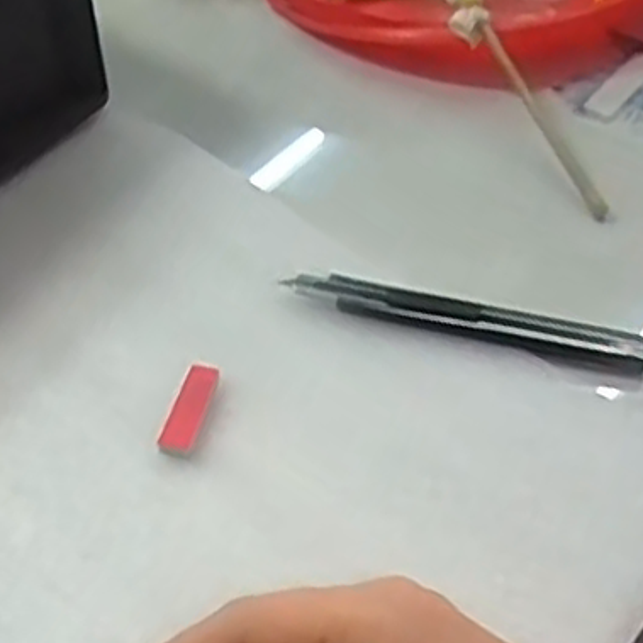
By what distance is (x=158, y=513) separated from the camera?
0.358 m

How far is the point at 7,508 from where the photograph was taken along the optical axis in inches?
14.14

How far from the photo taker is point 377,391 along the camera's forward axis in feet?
1.267

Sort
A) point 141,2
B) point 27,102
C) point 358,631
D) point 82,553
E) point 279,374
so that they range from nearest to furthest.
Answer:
point 358,631 → point 82,553 → point 279,374 → point 27,102 → point 141,2

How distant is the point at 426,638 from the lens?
0.859 ft

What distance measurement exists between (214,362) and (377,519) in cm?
8.6

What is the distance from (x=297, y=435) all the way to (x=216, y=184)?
0.133m

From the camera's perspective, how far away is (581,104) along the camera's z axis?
51.4cm

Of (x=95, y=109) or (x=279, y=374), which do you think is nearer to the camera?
(x=279, y=374)

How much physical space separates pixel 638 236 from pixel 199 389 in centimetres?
20.2

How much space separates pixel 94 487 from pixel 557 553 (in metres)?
0.157

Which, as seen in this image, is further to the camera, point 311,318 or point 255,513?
point 311,318

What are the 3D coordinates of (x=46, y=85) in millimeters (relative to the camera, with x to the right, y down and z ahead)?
(-129, -110, 476)

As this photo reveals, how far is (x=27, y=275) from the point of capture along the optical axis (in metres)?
0.430

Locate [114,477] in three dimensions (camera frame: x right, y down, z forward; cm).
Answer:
(-7.2, 5.4, 36.7)

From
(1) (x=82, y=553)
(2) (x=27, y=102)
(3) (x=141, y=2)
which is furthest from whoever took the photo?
(3) (x=141, y=2)

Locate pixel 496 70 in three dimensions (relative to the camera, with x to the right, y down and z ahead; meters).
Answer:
(0.084, -0.121, 0.499)

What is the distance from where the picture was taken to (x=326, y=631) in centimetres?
26.3

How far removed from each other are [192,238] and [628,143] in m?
0.210

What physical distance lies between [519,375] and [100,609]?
172 millimetres

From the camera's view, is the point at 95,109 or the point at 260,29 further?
the point at 260,29

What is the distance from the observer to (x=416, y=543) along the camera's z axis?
351 millimetres

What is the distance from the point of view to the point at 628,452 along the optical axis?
375mm
